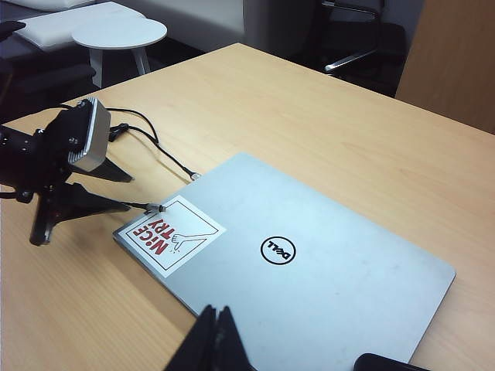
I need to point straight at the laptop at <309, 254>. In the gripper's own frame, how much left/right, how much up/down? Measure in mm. The alignment correction needed for the laptop at <309, 254> in the gripper's frame is 69 millimetres to the right and 194 millimetres down.
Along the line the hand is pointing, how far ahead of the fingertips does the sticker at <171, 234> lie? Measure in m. 0.258 metres from the fingertips.
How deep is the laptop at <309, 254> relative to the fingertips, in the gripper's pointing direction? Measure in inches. Around 9.3 inches forward.
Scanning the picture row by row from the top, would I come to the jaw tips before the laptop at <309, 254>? No.
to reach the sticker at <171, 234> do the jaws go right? No.
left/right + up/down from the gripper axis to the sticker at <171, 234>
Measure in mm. Move the gripper 91 millimetres to the left and 185 millimetres down.
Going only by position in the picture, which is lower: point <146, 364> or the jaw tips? In the picture, point <146, 364> appears lower than the jaw tips.
